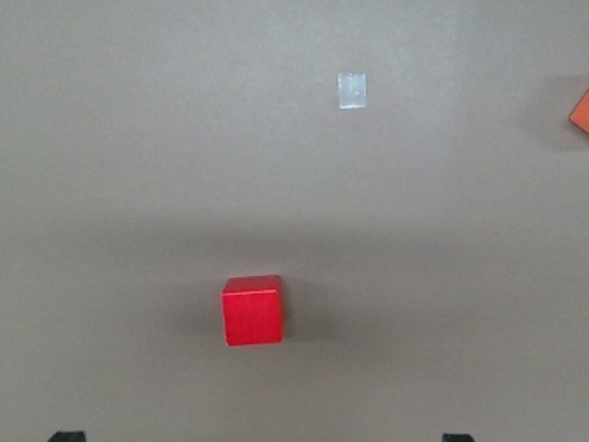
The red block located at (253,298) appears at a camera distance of 518 millimeters.
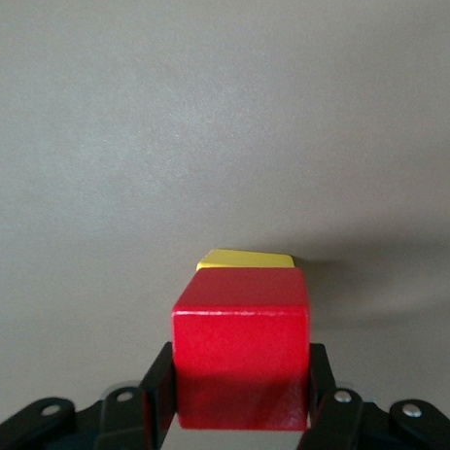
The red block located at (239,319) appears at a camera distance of 131 millimeters.
